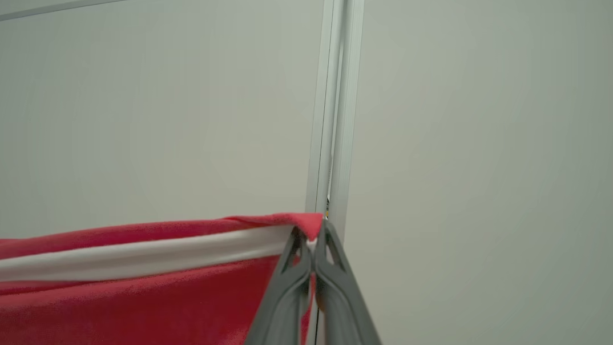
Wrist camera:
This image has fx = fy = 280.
### Not the pixel distance, the real one: how far is point (507, 292) from point (489, 210)? Answer in centimetres.
12 cm

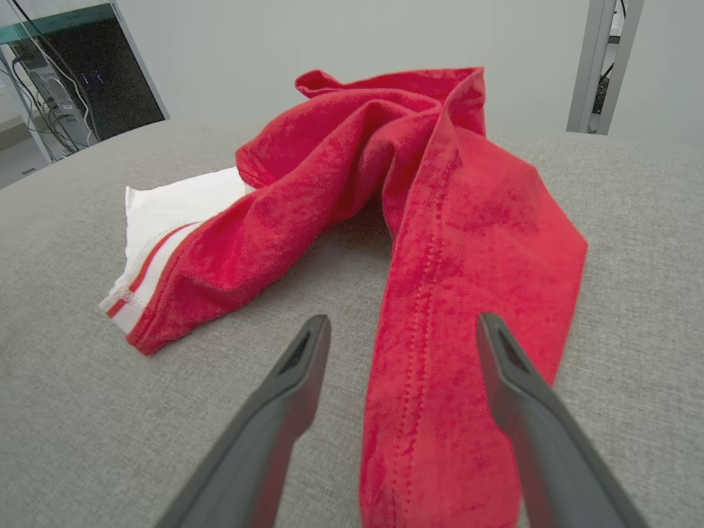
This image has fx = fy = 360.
### Not the pixel distance, the real one: how far is point (437, 185) from point (647, 419)? Answer in centimetres.
11 cm

